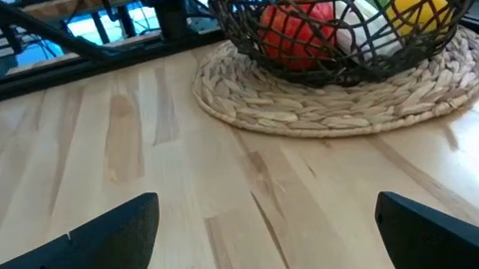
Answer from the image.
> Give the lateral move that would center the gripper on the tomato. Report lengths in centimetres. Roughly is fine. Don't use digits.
four centimetres to the right
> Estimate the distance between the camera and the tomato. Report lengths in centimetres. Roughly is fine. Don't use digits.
thirty-one centimetres
